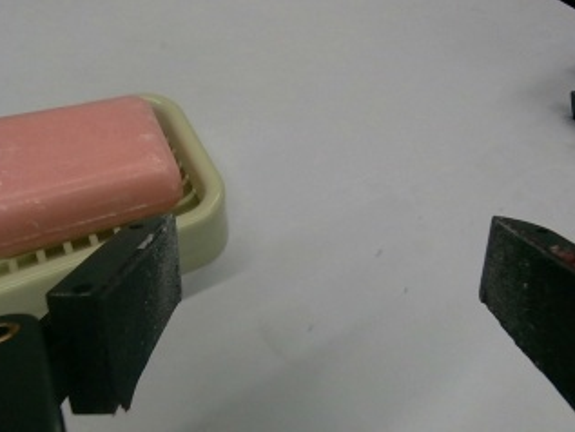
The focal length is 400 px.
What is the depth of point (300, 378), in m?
0.158
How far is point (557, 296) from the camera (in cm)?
7.2
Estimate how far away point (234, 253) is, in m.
0.186
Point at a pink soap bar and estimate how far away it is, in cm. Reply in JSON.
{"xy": [64, 173], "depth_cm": 14.3}
